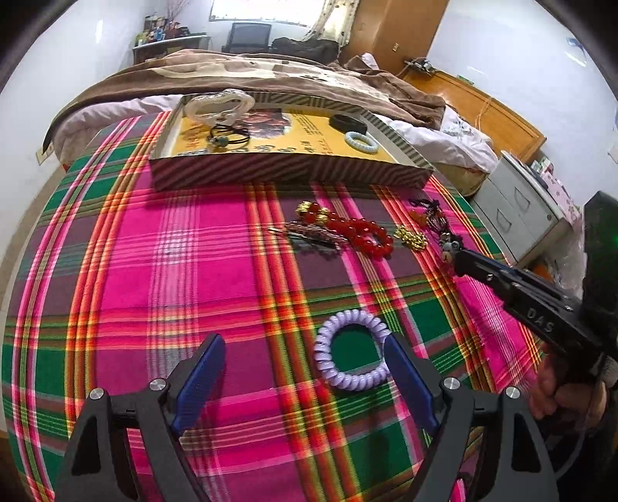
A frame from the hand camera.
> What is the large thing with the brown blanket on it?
Bed
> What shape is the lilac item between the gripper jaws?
It is a ring with a coiled, ridged surface.
> Give me the range from the camera to the spot at 276,348. I need it in centimetres.
I'd say 13.1cm.
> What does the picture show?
A gripper reaches toward a lilac spiral hair tie on a colourful plaid cloth, with other hair accessories, a striped box and a bed behind.
